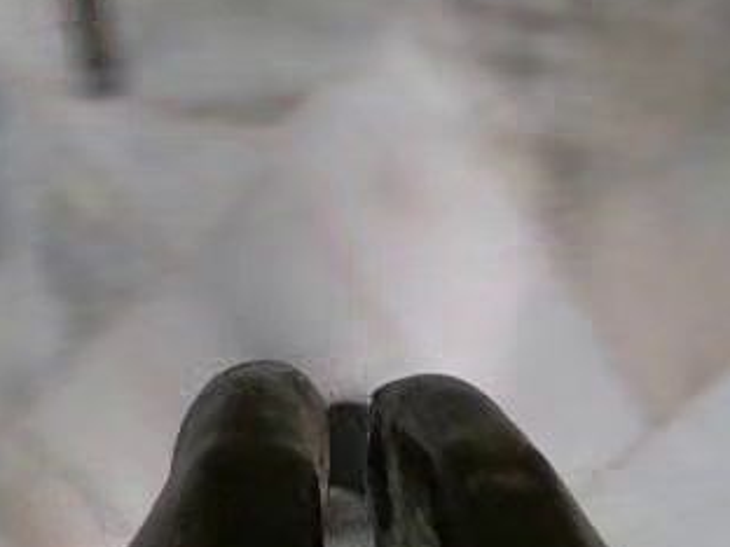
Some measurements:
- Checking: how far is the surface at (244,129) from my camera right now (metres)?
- 0.624 metres or so.
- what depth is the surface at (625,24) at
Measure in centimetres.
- Its depth is about 63.4 centimetres.
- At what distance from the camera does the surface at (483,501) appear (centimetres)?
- 6.8 centimetres or so.
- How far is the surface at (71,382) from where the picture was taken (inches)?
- Around 24.2 inches.
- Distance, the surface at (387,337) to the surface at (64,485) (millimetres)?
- Around 237 millimetres, point to point.
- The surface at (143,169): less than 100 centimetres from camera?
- Yes
